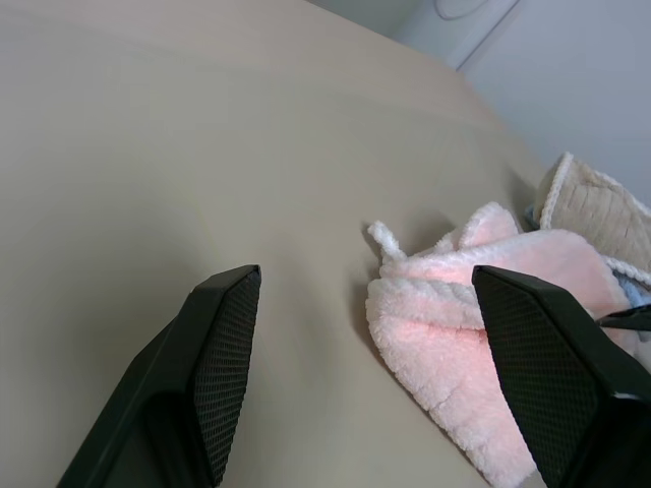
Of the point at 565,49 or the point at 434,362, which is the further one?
the point at 565,49

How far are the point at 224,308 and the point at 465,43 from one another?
1.003m

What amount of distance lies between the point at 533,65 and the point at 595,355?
0.972m

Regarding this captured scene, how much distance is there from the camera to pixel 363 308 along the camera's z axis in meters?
0.208

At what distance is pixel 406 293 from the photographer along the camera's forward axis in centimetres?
19.4

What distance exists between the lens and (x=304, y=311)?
0.612 feet

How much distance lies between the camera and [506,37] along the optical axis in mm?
862

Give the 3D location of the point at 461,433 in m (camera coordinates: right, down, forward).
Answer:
(0.065, 0.090, 0.191)

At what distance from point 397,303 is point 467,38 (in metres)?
0.901

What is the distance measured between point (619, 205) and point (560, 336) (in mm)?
423

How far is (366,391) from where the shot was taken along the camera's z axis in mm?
178

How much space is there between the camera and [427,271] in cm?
21.3

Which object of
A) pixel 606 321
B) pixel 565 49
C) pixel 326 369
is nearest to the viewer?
pixel 326 369

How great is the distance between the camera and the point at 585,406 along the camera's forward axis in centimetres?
6.1

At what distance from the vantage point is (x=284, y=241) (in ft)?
0.686

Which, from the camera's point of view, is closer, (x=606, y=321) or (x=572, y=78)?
(x=606, y=321)

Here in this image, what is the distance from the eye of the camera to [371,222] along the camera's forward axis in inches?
10.44

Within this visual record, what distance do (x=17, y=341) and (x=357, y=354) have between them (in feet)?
0.424

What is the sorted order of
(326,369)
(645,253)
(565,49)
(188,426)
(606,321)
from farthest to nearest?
(565,49) → (645,253) → (606,321) → (326,369) → (188,426)

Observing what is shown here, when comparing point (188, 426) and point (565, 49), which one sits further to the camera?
point (565, 49)

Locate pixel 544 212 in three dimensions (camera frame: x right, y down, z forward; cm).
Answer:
(21.3, -3.2, 38.7)

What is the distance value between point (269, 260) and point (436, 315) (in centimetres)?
8.6

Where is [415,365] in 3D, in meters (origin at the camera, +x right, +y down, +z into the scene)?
(0.043, 0.058, 0.193)
